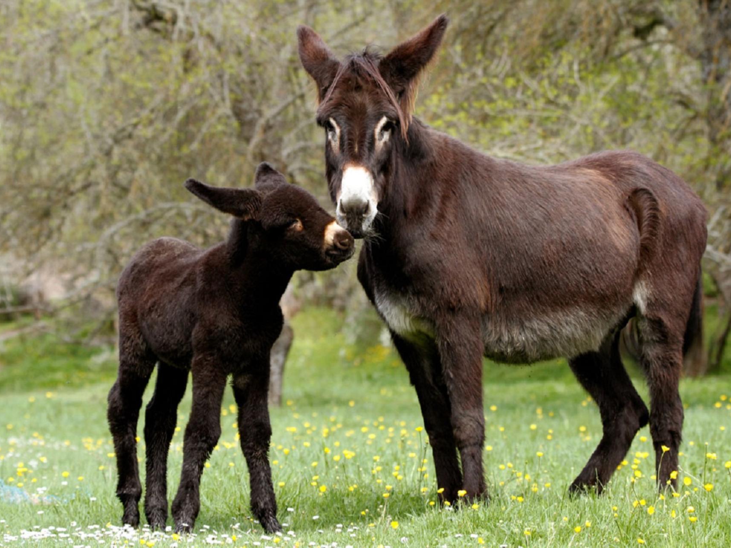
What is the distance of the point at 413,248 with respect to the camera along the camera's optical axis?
10093mm

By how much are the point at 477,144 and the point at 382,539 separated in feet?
55.1

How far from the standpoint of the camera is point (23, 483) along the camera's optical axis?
14.2 meters

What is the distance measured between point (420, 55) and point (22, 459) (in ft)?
32.2

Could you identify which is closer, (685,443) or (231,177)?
(685,443)

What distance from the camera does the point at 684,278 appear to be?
12.0 metres

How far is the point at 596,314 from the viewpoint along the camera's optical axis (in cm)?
1144

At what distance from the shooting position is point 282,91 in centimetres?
2878

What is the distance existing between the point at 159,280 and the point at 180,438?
446 inches

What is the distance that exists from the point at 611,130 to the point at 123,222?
23.4 feet

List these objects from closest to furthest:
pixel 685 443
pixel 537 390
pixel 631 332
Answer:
pixel 631 332 < pixel 685 443 < pixel 537 390

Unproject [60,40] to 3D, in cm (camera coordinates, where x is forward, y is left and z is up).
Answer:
(2663, 433, 332)

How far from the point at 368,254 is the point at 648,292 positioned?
6.82 ft

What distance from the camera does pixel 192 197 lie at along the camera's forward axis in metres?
28.6

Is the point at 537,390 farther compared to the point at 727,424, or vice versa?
the point at 537,390

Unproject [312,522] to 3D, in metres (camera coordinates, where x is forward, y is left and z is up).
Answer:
(11.20, 0.32, -1.49)

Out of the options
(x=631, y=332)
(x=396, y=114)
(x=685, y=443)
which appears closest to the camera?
(x=396, y=114)

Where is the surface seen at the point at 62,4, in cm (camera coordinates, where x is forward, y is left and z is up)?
(2773, 449, 400)

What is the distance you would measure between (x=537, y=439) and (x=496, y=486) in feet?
24.0

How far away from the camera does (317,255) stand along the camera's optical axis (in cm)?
1002

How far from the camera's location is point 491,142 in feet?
84.9

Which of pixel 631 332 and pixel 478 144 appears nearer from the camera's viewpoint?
pixel 631 332

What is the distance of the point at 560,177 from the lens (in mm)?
11849
